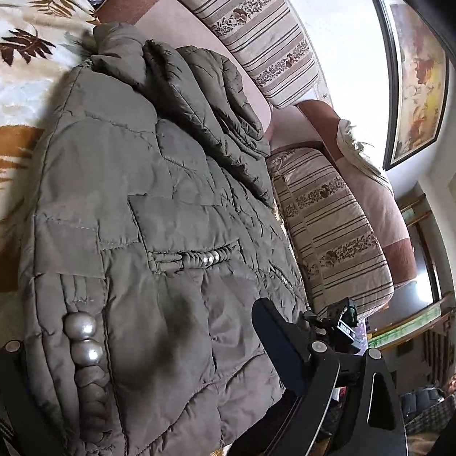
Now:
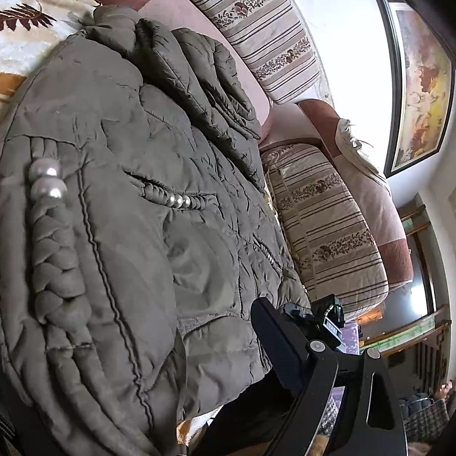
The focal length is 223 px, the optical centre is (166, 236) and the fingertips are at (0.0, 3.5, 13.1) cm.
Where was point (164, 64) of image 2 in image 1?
[180, 99]
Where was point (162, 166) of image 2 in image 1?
[193, 231]
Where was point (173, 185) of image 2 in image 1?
[203, 245]
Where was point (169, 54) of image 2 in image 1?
[184, 85]
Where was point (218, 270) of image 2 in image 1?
[248, 321]
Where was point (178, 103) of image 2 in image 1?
[192, 135]
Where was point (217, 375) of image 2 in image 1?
[250, 409]
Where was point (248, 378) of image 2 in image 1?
[270, 402]
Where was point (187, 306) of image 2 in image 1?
[226, 360]
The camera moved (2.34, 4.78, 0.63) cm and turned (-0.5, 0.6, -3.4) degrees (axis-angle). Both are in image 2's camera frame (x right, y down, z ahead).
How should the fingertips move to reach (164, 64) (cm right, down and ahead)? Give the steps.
In image 1: (180, 99)
Lens distortion: too large to triangulate
Estimated depth ≈ 19.5 cm
Right of the camera ≈ -0.3 cm
Down from the camera ≈ -19.3 cm
Offset = (right, down, depth) - fingertips = (-0.3, -19.3, 19.5) - (0.0, 3.5, 13.1) = (-0.3, -22.8, 6.4) cm
If I closed now, would that point be between the fingertips? no
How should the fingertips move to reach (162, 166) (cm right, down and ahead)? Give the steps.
In image 1: (193, 231)
Lens distortion: small
Corrected for the turn = (193, 231) rotated by (0.5, -0.6, 3.4) degrees = (191, 231)
Disparity in y = 231 - 166 = 65 px
Pixels from centre = 231 - 236 = -5 px
Depth = (focal length × move down - pixels from centre × move ahead) / disparity = (223 × 4.78 - (-5) × 0.63) / 65 = (1065.94 - (-3.15)) / 65 = 1069.09 / 65 = 16.4 cm
Right of the camera ≈ -0.3 cm
Down from the camera ≈ -5.4 cm
Offset = (right, down, depth) - fingertips = (-0.3, -5.4, 16.4) - (0.0, 3.5, 13.1) = (-0.3, -8.9, 3.3) cm
If I closed now, would that point be between the fingertips? no
